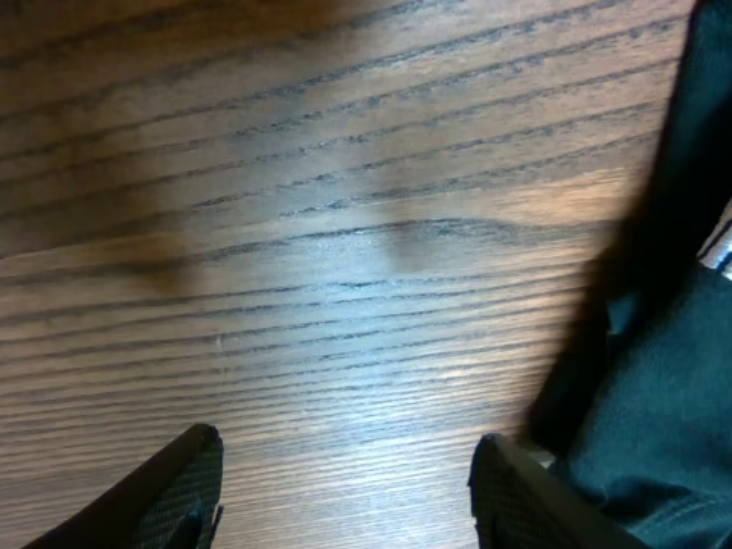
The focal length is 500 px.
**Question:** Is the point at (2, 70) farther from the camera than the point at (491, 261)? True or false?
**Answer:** False.

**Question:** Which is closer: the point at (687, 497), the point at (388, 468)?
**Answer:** The point at (687, 497).

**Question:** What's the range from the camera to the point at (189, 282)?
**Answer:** 10.3cm.

